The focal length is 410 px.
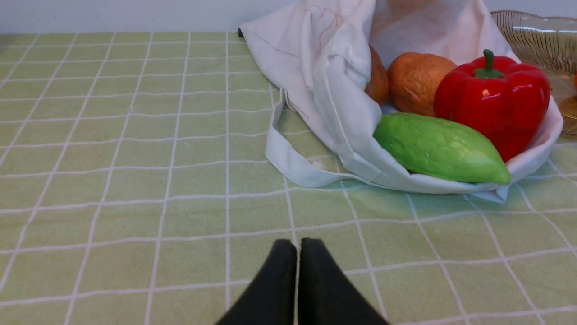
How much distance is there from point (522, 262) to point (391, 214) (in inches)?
3.68

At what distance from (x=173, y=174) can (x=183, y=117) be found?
0.273ft

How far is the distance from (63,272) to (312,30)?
0.957ft

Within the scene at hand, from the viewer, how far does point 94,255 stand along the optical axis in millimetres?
279

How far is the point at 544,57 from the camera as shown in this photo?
51.1cm

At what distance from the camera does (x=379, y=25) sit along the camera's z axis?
0.389 m

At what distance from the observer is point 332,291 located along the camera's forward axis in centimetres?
8.5

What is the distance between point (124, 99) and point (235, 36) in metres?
0.185

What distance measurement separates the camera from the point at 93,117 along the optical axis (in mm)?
396

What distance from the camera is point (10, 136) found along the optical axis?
0.369 metres

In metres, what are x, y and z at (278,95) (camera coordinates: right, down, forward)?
(-0.012, -0.077, 0.436)

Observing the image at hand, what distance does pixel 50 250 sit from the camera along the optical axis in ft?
0.921

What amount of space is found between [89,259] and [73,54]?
12.36 inches

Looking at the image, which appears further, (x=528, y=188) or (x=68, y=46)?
(x=68, y=46)

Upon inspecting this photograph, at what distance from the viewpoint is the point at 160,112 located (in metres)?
0.407

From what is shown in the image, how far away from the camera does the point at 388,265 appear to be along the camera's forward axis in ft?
0.920

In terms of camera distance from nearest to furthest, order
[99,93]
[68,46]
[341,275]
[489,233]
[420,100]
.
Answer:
[341,275] → [489,233] → [420,100] → [99,93] → [68,46]

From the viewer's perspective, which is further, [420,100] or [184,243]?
[420,100]

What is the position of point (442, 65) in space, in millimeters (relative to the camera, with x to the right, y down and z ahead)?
(135, -91, 363)

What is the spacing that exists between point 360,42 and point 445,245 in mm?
163

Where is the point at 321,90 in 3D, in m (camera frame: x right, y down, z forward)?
(0.025, -0.060, 0.321)

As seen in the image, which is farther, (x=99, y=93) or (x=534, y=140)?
(x=99, y=93)

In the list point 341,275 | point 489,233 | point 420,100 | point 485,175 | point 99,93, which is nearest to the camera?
point 341,275
